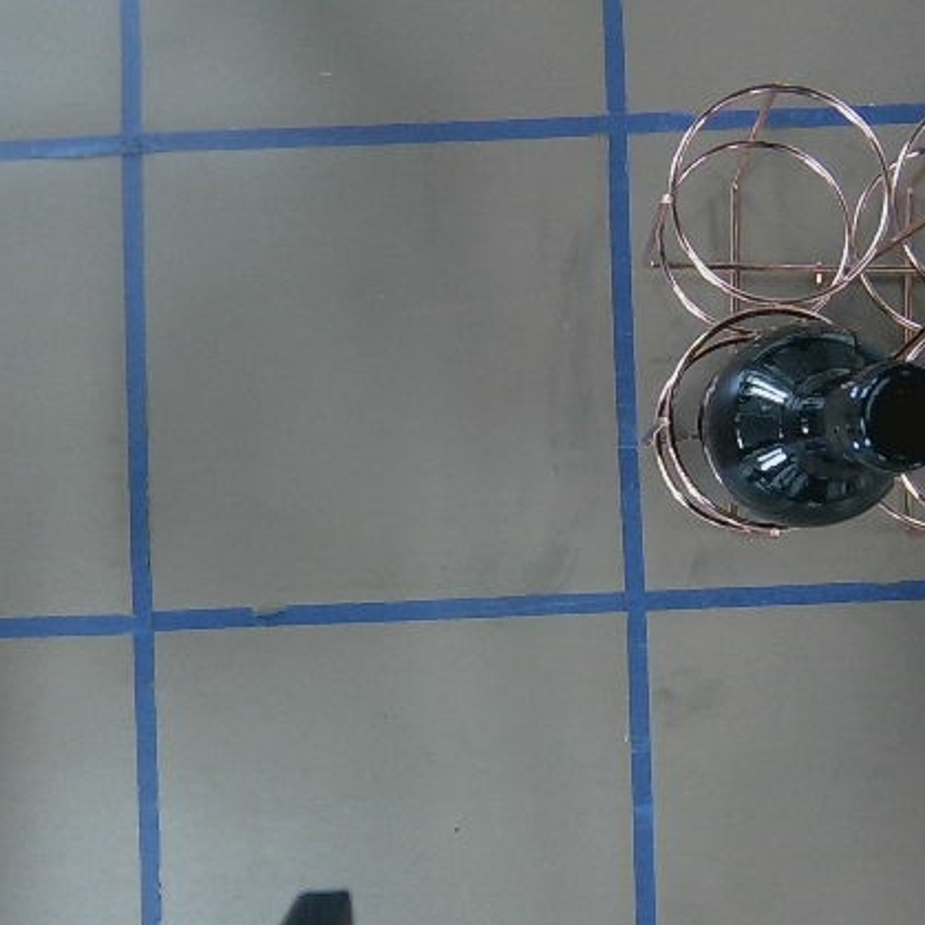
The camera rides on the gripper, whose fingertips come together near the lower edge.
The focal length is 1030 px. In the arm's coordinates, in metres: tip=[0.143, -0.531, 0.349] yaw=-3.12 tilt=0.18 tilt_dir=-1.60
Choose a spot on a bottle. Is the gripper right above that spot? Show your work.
Bottle: at (811, 420)
Going straight down, the gripper lands at: (605, 697)
Gap right in the picture ≈ 0.060 m
Gap up in the picture ≈ 0.101 m
Picture right, in the arm's axes = (cos(yaw), sin(yaw)) = (cos(-3.12), sin(-3.12)) = (-1.000, -0.022)
Picture up, in the arm's axes = (-sin(yaw), cos(yaw)) = (0.022, -1.000)
Move = gap right × picture right + gap up × picture up = 0.060 × (-1.000, -0.022) + 0.101 × (0.022, -1.000) = (-0.058, -0.102) m
Target = tip + move = (0.143, -0.531) + (-0.058, -0.102) = (0.085, -0.633) m
Length of the move = √((-0.058)² + (-0.102)²) = 0.117 m
Lined up (within 0.02 m)? 0.117 ≥ 0.02, so no
